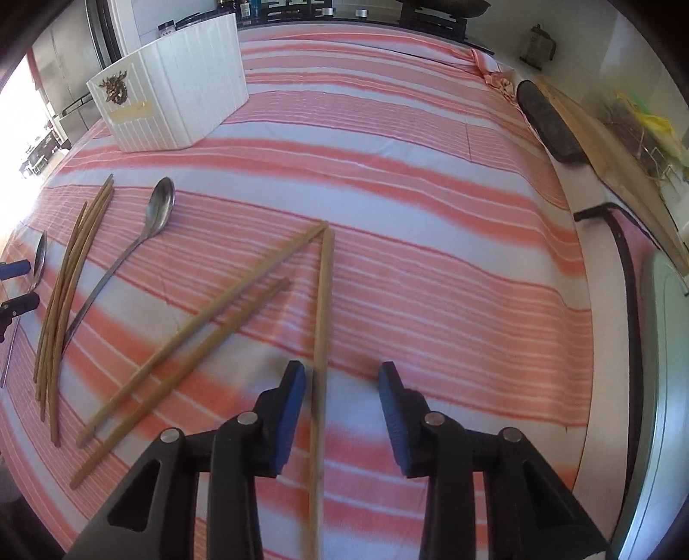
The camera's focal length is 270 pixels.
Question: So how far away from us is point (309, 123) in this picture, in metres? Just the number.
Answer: 0.203

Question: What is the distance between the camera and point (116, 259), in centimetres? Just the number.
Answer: 14.6

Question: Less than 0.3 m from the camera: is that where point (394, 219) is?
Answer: Yes

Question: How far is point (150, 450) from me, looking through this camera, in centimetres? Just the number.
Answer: 5.4

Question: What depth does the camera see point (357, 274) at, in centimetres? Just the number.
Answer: 14.3

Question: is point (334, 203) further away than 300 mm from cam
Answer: No

